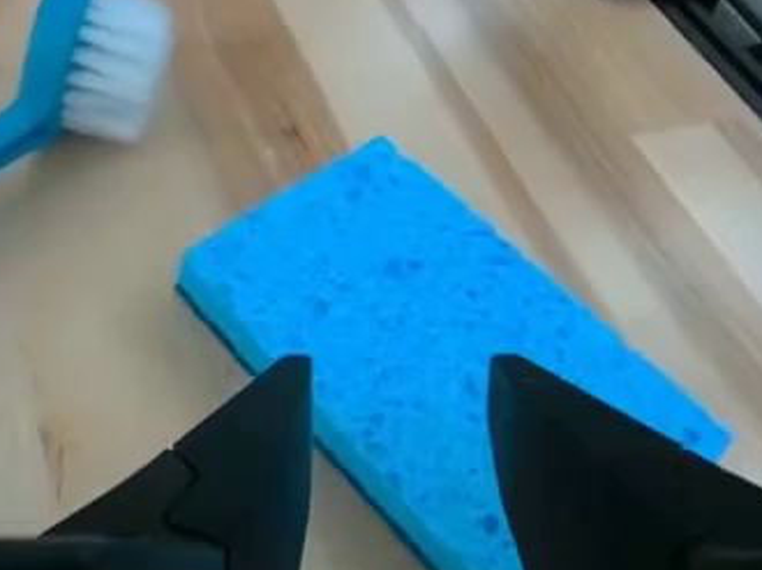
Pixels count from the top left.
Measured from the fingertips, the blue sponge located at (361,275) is 5cm away.
